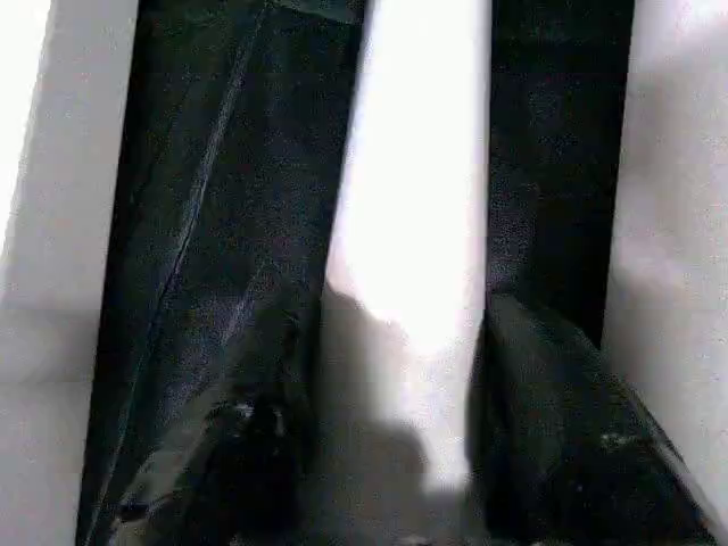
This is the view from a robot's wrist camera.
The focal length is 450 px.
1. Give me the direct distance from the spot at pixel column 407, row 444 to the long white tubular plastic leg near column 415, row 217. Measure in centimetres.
About 4.7 centimetres
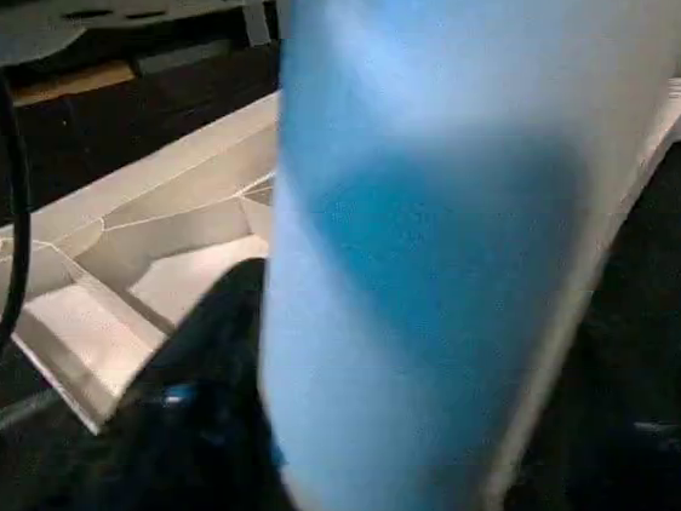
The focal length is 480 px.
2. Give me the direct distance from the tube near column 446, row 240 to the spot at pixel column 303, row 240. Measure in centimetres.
About 1.8 centimetres
